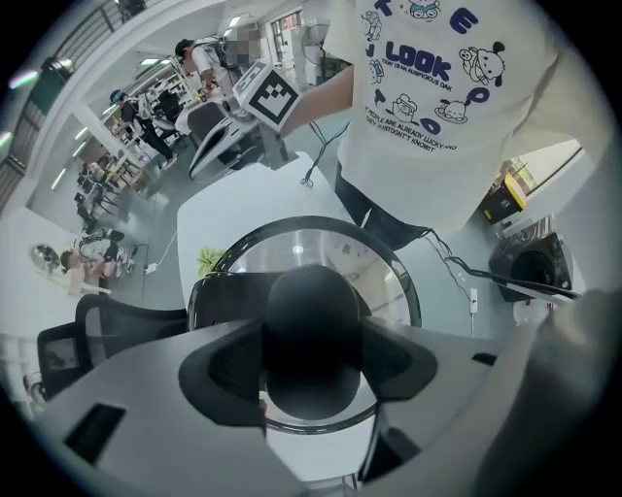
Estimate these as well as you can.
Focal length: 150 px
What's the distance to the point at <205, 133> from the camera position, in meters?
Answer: 1.108 m
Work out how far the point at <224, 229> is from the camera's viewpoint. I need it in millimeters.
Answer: 420 mm
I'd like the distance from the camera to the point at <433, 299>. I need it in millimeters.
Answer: 976 mm
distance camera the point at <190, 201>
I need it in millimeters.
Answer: 484 mm
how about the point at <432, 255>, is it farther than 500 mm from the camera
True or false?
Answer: True
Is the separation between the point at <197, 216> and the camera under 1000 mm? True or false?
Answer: True
